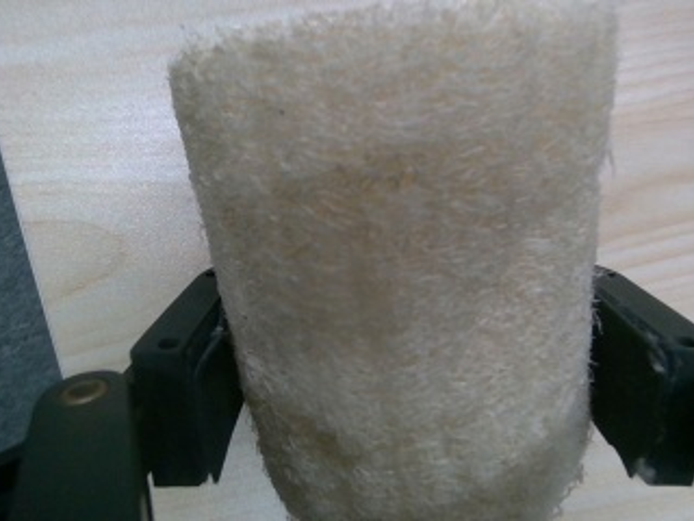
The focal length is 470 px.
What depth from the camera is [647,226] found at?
0.13 metres

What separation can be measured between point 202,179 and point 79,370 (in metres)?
0.09

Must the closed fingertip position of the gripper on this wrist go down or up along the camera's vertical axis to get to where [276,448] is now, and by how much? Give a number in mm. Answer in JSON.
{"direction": "down", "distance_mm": 22}

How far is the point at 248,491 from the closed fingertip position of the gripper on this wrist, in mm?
72

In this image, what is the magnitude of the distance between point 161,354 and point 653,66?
0.450 feet

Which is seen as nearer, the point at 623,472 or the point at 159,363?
the point at 159,363

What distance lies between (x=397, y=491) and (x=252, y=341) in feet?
0.10

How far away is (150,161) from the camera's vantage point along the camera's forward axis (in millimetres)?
115

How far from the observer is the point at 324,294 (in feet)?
0.19

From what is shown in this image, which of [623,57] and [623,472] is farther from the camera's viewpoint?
[623,472]

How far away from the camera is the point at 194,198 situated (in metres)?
0.12

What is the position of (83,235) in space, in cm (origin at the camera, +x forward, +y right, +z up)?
(11.7, -6.5, 0.6)

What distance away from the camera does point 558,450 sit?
0.07m

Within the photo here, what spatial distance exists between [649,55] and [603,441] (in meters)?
0.11

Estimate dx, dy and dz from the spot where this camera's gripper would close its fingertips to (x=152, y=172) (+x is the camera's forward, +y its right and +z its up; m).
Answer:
(0.003, -0.060, 0.029)

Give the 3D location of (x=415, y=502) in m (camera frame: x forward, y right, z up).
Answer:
(0.066, 0.010, -0.034)

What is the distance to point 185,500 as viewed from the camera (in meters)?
0.13

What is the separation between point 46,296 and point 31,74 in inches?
2.08

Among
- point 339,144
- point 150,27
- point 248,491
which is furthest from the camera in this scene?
point 248,491

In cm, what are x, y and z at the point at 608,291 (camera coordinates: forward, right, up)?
(8.2, 4.7, -0.6)

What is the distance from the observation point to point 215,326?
0.262 feet

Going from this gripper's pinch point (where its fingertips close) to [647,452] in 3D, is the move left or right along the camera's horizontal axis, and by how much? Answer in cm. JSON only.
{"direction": "right", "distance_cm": 3.4}

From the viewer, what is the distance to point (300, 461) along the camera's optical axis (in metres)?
0.07

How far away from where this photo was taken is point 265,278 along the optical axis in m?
0.06

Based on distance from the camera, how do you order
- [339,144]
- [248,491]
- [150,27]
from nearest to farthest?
[339,144]
[150,27]
[248,491]

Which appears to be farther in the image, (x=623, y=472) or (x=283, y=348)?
(x=623, y=472)

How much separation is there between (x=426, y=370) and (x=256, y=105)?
0.125 ft
